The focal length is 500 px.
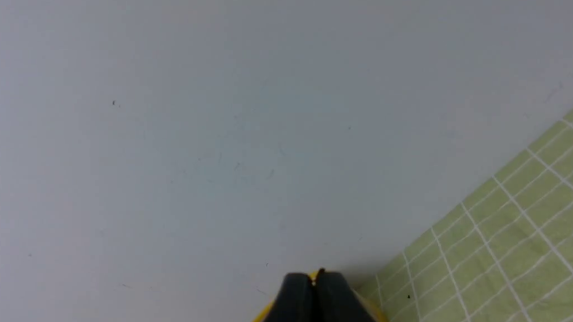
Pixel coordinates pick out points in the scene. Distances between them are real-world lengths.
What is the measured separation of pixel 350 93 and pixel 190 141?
0.674 ft

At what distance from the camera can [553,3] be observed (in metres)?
0.533

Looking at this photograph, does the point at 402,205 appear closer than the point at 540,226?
No

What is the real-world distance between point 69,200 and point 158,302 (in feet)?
0.620

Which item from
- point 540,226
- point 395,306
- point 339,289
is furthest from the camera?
point 395,306

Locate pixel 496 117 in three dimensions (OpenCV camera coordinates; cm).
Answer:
(24.2, -5.0, 58.1)

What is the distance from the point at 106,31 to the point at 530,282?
51.4 cm

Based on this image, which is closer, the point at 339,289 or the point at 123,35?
the point at 339,289

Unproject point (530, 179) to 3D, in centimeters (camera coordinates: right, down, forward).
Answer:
(25.7, 2.0, 53.0)

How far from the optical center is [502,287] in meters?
0.440

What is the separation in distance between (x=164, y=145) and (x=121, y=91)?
81mm

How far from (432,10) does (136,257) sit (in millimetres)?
493

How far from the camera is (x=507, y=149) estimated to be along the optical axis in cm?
59.2

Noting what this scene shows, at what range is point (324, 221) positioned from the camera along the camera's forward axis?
0.653 meters

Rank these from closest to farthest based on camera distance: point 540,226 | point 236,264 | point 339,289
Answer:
1. point 339,289
2. point 540,226
3. point 236,264

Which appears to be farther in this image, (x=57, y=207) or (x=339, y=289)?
(x=57, y=207)

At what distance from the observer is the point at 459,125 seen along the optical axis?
0.589m

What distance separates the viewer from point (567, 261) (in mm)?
399

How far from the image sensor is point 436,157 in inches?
23.87

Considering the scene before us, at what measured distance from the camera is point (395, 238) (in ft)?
2.132

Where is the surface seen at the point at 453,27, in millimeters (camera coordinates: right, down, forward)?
(182, -146, 554)

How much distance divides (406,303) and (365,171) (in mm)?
165

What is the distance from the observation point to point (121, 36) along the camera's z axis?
59.6 centimetres
